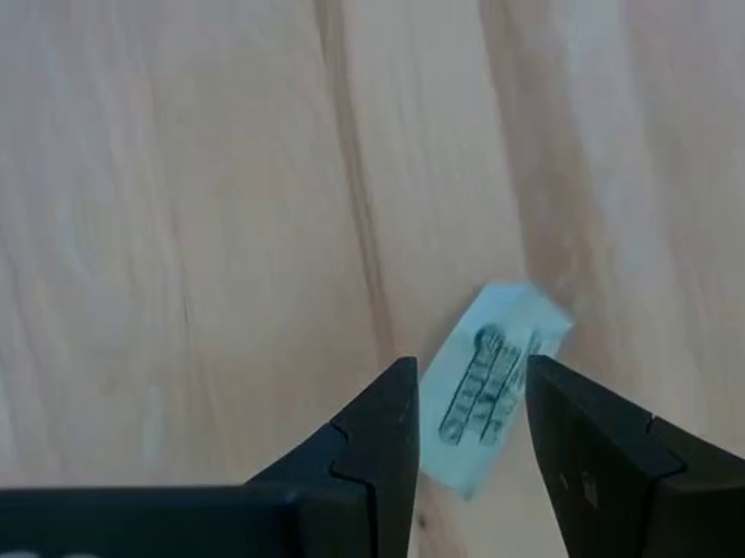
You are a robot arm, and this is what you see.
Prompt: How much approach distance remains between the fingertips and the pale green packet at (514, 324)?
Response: That'd be 40 mm.

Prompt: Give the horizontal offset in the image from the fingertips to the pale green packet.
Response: I'd say 17 mm to the right.

